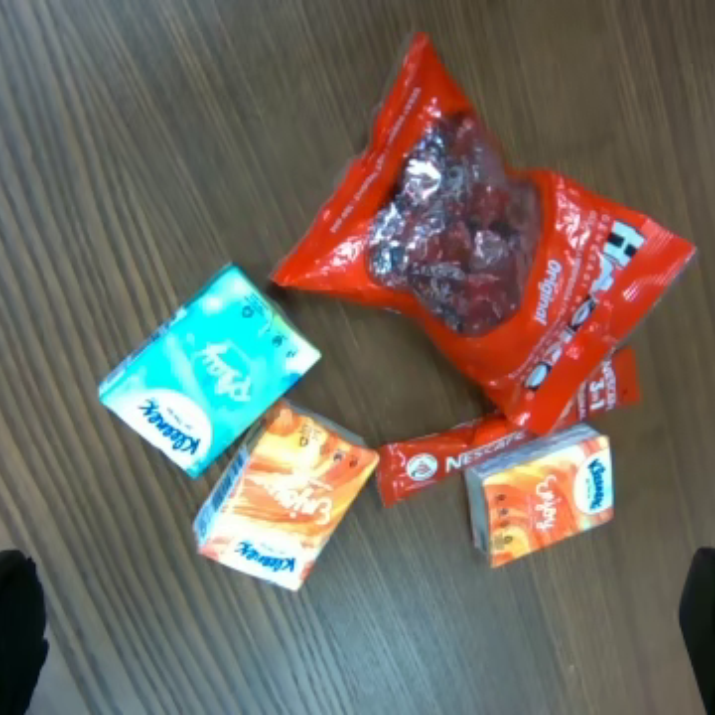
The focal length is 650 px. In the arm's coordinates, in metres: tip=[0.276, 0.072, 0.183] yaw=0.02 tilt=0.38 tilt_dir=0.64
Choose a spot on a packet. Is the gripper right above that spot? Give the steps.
Packet: at (302, 465)
Going straight down, the gripper lands at: (225, 346)
Gap right in the image ≈ 0.030 m
Gap up in the image ≈ -0.055 m
Image right, in the arm's axes = (cos(yaw), sin(yaw)) = (cos(0.02), sin(0.02)) = (1.000, 0.020)
Image up, in the arm's axes = (-sin(yaw), cos(yaw)) = (-0.020, 1.000)
Move = gap right · image right + gap up · image up = 0.030 · (1.000, 0.020) + (-0.055) · (-0.020, 1.000) = (0.031, -0.054) m
Goal = tip + move = (0.276, 0.072) + (0.031, -0.054) = (0.307, 0.018) m
Distance to move = √(0.031² + (-0.054)²) = 0.062 m
Lined up (within 0.02 m)? 0.062 ≥ 0.02, so no
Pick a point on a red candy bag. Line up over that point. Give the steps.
Red candy bag: at (451, 239)
Going straight down, the gripper lands at: (225, 346)
Gap right in the image ≈ 0.091 m
Gap up in the image ≈ 0.041 m
Image right, in the arm's axes = (cos(yaw), sin(yaw)) = (cos(0.02), sin(0.02)) = (1.000, 0.020)
Image up, in the arm's axes = (-sin(yaw), cos(yaw)) = (-0.020, 1.000)
Move = gap right · image right + gap up · image up = 0.091 · (1.000, 0.020) + 0.041 · (-0.020, 1.000) = (0.090, 0.043) m
Goal = tip + move = (0.276, 0.072) + (0.090, 0.043) = (0.366, 0.115) m
Distance to move = √(0.090² + 0.043²) = 0.100 m
Lined up to begin with (within 0.02 m)? 0.100 ≥ 0.02, so no
